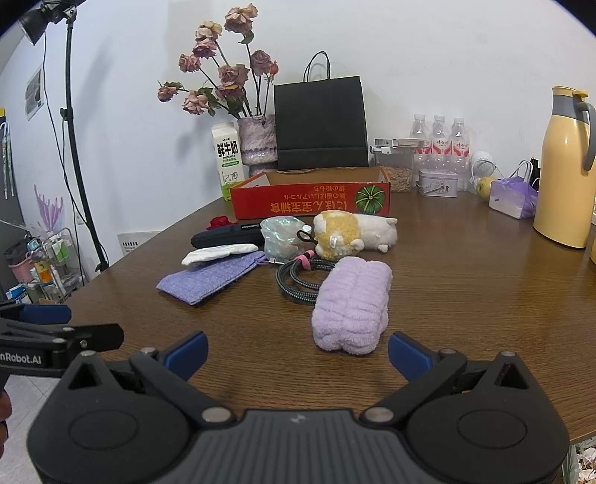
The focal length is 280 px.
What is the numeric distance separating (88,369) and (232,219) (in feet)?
1.844

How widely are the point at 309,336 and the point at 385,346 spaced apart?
0.226ft

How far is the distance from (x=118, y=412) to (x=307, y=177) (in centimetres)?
74.0

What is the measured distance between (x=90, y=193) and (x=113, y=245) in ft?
1.065

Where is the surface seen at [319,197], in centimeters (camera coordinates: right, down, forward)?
(3.9, -13.7, 52.5)

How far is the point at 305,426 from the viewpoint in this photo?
0.052 metres

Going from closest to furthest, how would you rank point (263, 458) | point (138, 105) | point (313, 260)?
point (263, 458) → point (313, 260) → point (138, 105)

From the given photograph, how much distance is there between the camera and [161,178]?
1007 mm

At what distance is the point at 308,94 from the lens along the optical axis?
25.39 inches

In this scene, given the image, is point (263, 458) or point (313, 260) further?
point (313, 260)

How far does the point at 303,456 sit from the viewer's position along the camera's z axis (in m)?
0.044

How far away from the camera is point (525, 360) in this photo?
0.174 metres

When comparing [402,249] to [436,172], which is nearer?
[402,249]

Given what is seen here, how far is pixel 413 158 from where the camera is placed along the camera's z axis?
651 millimetres

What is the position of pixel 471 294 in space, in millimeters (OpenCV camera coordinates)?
(196, 29, 272)

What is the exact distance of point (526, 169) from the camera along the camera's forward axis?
24.61 inches

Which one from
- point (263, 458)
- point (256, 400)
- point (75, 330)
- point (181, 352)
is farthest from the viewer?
point (256, 400)

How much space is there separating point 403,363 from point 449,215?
1.674 feet

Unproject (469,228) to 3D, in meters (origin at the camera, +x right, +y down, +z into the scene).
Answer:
(0.317, -0.075, 0.444)

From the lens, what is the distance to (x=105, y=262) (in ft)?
2.663

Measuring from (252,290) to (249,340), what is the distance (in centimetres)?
8.7

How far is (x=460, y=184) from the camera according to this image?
0.700 m
